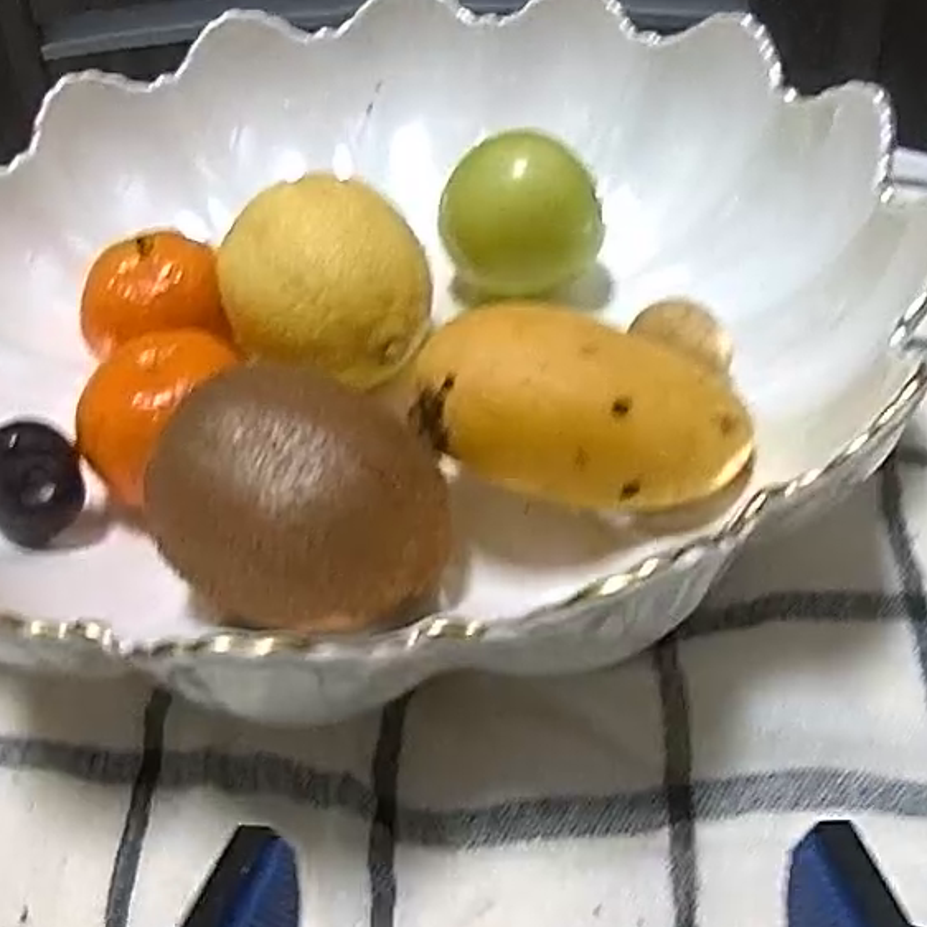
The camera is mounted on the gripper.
If the brown kiwi were pushed sideways toward the image's middle, would it go right or left?
Options: right | left
Answer: right
In the image, which direction should the brown kiwi be nudged to increase its distance from the green fruit at <520, 202>, right or left?
Options: right | left
Answer: left
With a barrier placed midway between the yellow mango and the lemon, which side of it in the image, left or right, would the arm reach to grab the yellow mango?
Options: left | right
Answer: right
When the green fruit at <520, 202> and the lemon are slid together sideways, which edge of the green fruit at <520, 202> makes contact, left or right?
Options: left | right
Answer: left
